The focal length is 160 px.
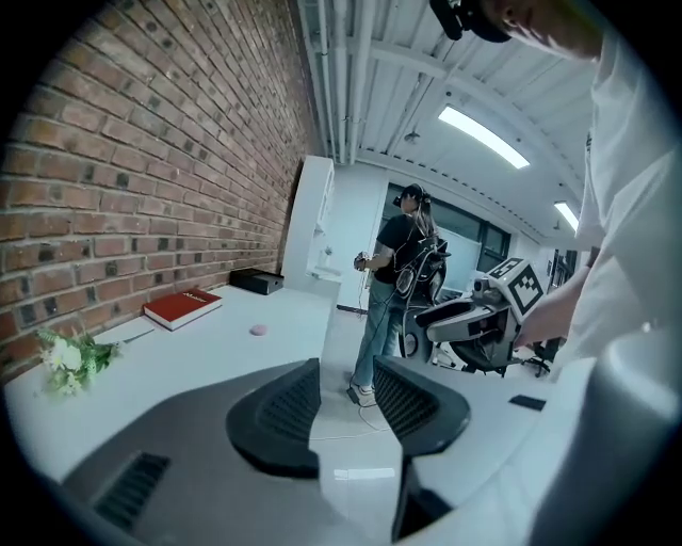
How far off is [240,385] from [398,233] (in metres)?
1.006

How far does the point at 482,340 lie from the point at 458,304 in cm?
7.3

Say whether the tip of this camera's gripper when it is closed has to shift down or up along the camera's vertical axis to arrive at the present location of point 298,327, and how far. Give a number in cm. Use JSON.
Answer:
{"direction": "down", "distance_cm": 13.9}

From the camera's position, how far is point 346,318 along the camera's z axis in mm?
2543

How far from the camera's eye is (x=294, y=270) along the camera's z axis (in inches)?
59.16

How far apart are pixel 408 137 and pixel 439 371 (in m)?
2.191

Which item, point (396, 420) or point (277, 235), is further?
point (277, 235)

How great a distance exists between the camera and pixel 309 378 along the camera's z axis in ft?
0.285

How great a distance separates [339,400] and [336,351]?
0.627 meters

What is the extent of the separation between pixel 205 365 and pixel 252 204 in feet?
3.006

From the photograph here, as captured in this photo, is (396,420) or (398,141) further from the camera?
(398,141)

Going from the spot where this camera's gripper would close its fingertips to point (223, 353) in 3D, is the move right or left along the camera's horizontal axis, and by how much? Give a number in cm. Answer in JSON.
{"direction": "left", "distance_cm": 31.9}

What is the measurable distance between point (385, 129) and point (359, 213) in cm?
138.7

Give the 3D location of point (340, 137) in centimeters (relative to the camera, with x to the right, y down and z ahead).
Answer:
(-4.0, -179.6, 168.1)

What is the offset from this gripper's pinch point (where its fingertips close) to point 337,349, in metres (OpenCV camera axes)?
(-0.078, 0.747, 1.573)

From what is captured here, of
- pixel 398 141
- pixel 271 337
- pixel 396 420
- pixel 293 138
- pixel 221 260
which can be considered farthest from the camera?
pixel 398 141

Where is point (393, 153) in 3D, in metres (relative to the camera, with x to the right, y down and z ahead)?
(0.868, -2.146, 2.315)

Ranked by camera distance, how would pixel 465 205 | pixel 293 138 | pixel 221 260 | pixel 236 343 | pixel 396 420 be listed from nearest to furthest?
pixel 396 420 < pixel 236 343 < pixel 221 260 < pixel 293 138 < pixel 465 205

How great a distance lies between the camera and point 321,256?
7.668 feet

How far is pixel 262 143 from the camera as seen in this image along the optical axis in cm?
73.7

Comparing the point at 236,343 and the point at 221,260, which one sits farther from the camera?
the point at 221,260

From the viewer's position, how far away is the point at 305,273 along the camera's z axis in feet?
4.948

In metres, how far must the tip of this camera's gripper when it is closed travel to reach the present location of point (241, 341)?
0.447

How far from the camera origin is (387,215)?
2.926 meters

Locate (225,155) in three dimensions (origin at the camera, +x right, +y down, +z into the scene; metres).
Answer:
(-0.529, -0.546, 0.520)

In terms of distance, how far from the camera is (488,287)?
0.207 metres

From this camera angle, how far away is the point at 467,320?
186 millimetres
